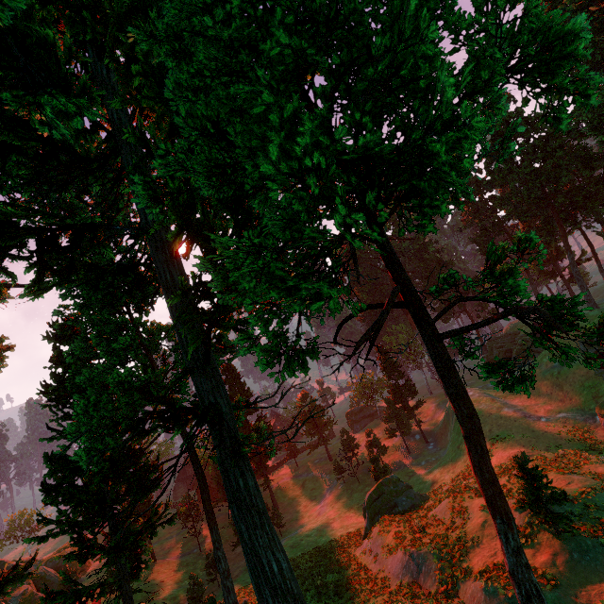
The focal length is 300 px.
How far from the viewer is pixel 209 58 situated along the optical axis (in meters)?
6.63

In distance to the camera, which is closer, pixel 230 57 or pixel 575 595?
pixel 230 57

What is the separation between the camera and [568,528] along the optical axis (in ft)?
45.0

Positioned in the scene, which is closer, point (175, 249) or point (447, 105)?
point (447, 105)

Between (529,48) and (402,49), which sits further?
(529,48)

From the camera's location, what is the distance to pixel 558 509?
15180 millimetres

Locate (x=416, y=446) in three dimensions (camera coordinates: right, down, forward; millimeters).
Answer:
(17917, 22635, 47188)

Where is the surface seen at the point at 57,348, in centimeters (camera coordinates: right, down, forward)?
(-1770, 338, 2183)

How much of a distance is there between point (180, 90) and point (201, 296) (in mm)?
6689

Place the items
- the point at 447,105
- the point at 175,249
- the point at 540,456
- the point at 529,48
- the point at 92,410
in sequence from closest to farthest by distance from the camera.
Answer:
1. the point at 447,105
2. the point at 529,48
3. the point at 175,249
4. the point at 92,410
5. the point at 540,456

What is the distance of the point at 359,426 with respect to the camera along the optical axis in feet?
212

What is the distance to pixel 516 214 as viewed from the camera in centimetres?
3831

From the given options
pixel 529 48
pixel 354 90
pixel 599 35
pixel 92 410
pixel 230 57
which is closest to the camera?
pixel 529 48

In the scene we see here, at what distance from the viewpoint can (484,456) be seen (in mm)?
6707

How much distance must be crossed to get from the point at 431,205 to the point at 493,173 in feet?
147

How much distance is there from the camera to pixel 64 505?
17.7 meters

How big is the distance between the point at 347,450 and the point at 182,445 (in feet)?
139

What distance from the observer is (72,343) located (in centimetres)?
2205

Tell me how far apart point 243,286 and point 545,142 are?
49.6 m

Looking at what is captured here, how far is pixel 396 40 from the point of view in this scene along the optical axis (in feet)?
10.8

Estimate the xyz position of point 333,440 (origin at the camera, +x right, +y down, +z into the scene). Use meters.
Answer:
(7.13, 31.19, 68.12)

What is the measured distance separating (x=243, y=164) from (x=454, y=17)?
5.35 metres

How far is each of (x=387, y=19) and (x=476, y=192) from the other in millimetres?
57374
